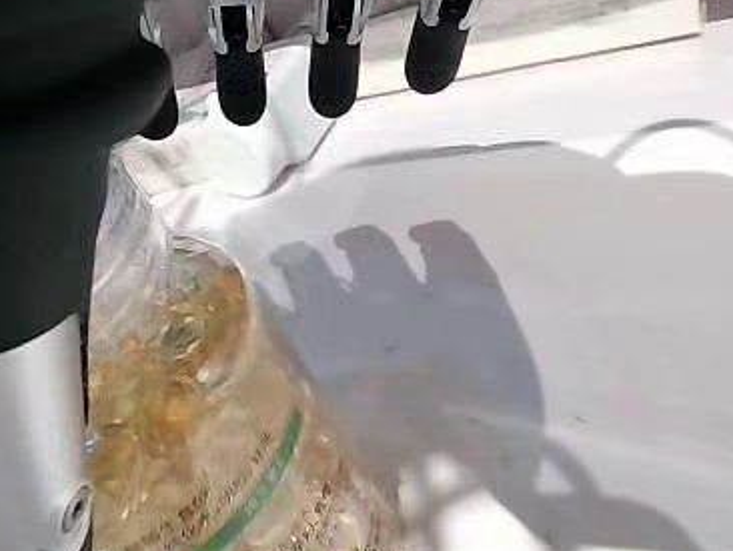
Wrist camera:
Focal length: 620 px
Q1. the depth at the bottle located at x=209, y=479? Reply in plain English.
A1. In camera coordinates, the bottle located at x=209, y=479 has a depth of 89 mm.

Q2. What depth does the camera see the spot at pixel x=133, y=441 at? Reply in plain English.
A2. In this image, the depth of the spot at pixel x=133, y=441 is roughly 84 mm.

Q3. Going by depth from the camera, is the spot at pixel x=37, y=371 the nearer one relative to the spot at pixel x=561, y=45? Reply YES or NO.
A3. YES

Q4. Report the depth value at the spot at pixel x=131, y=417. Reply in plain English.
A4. The estimated depth of the spot at pixel x=131, y=417 from the camera is 84 mm.

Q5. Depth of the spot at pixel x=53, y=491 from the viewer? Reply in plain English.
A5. The scene depth at the spot at pixel x=53, y=491 is 65 mm.

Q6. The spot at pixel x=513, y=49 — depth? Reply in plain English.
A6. The spot at pixel x=513, y=49 has a depth from the camera of 274 mm.

